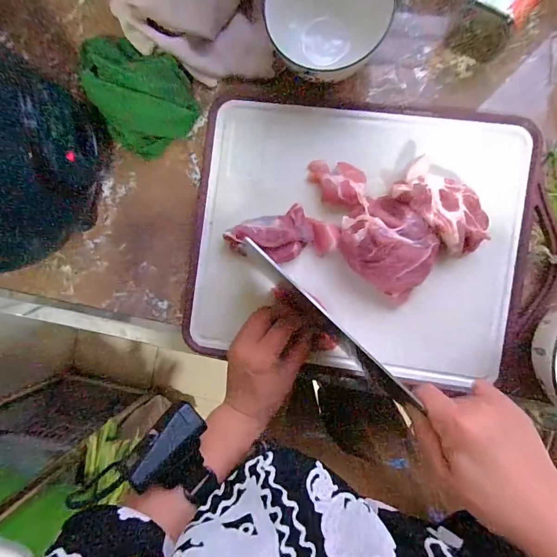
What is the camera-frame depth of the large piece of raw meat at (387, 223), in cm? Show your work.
Edge pixels: (307, 167), (488, 238)
True size parallel to the image plane ≈ 20.3 cm
Size in the image = √((488 - 307)² + (238 - 167)²) = 194 px
Focal length ≈ 350 px
Depth = focal length × true size / size in the image = 350 × 20.3 / 194 = 36.6 cm
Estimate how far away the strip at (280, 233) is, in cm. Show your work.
Edge pixels: (231, 247), (334, 226)
True size parallel to the image plane ≈ 11.5 cm
Size in the image = √((334 - 231)² + (247 - 226)²) = 105 px
Depth = focal length × true size / size in the image = 350 × 11.5 / 105 = 38.3 cm
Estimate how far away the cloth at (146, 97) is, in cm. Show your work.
Edge pixels: (87, 39), (160, 155)
True size parallel to the image plane ≈ 15.5 cm
Size in the image = √((160 - 87)² + (155 - 39)²) = 137 px
Depth = focal length × true size / size in the image = 350 × 15.5 / 137 = 39.6 cm
